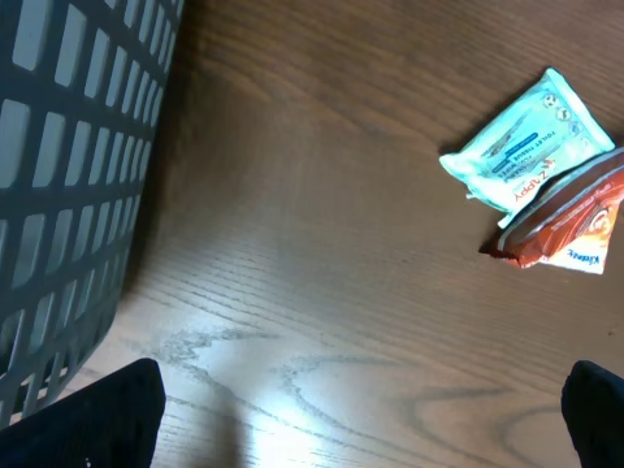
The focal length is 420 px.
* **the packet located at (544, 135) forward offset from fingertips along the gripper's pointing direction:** 10.6 inches
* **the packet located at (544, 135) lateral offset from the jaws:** right 5.8 inches
